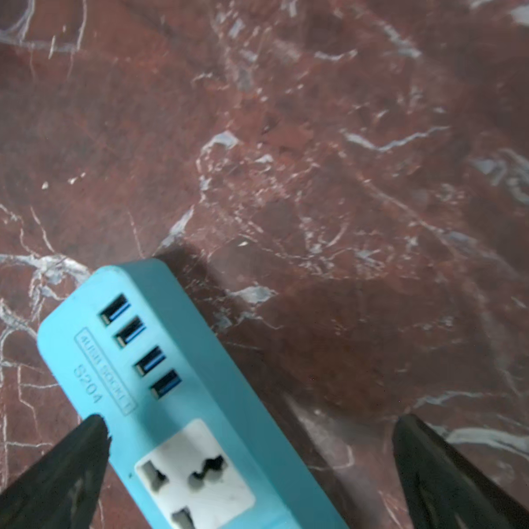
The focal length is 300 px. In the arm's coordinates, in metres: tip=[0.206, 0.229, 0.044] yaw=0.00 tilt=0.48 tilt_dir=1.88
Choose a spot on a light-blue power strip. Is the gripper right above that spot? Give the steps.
Light-blue power strip: pixel (205, 461)
Spot straight below the gripper: (264, 382)
Offset right in the picture: about -0.020 m
Offset up in the picture: about -0.020 m
Picture right, in the arm's axes = (cos(yaw), sin(yaw)) = (cos(0.00), sin(0.00)) = (1.000, 0.000)
Picture up, in the arm's axes = (-sin(yaw), cos(yaw)) = (0.000, 1.000)
Move = offset right * picture right + offset up * picture up = -0.020 * (1.000, 0.000) + (-0.020) * (0.000, 1.000) = (-0.020, -0.020) m
New position = tip + move = (0.206, 0.229) + (-0.020, -0.020) = (0.186, 0.209) m
Distance to move = sqrt((-0.020)^2 + (-0.020)^2) = 0.028 m
Lined up (within 0.02 m)? 0.028 >= 0.02, so no
